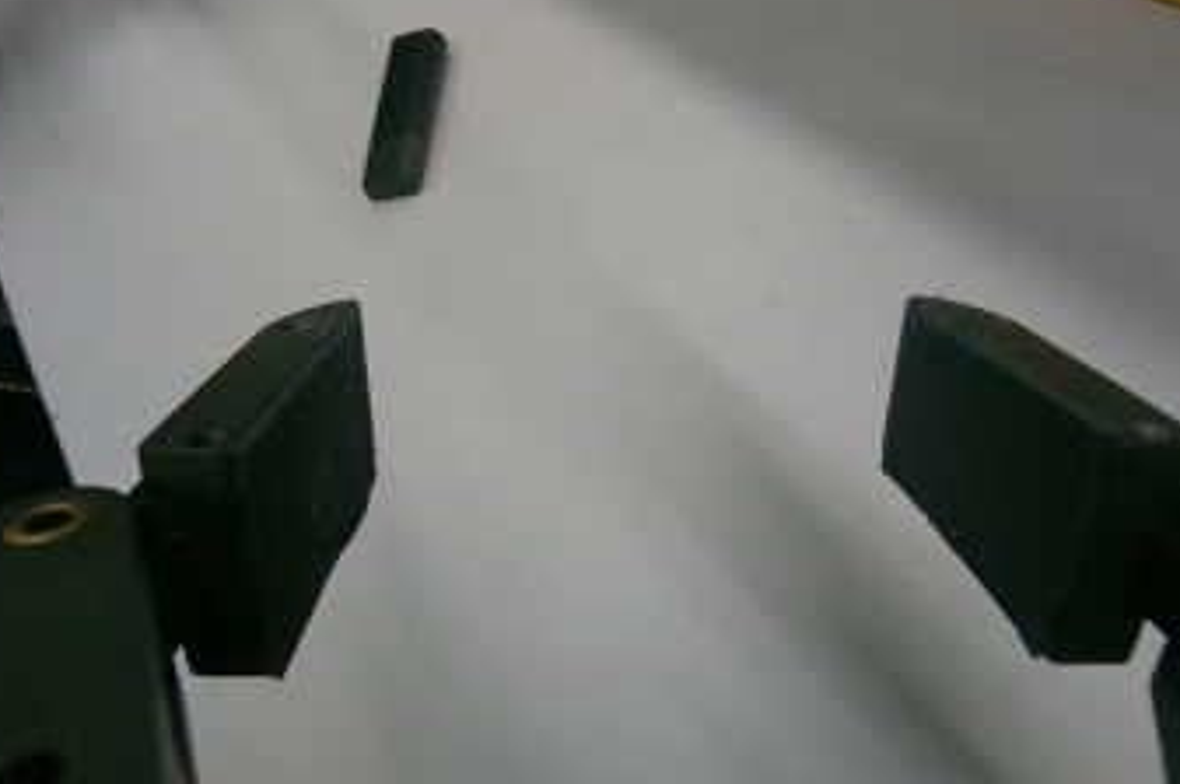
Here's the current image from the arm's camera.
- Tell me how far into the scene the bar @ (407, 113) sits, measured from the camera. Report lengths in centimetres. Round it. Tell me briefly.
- From the viewpoint of this photo, the bar @ (407, 113) is 22 cm away.
